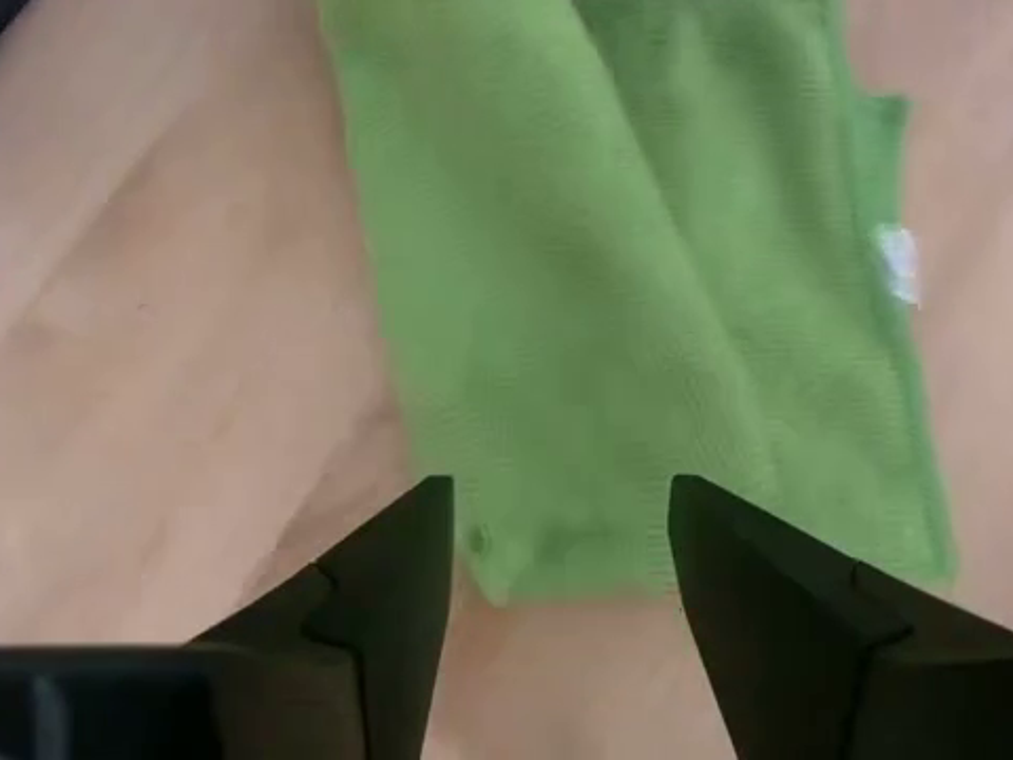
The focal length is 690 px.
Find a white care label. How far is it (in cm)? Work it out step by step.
Pixel: (895, 235)
Edge pixels: (892, 225), (911, 303)
Apparent size = sqrt((911 - 892)^2 + (303 - 225)^2) = 80 px
Physical size ≈ 2.2 cm
Distance from the camera = focal length * physical size / apparent size = 690 * 2.2 / 80 = 19.0 cm
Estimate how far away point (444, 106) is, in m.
0.16
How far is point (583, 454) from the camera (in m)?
0.16
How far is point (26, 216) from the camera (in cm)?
18.7
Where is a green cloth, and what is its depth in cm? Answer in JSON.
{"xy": [623, 155], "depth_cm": 15.8}
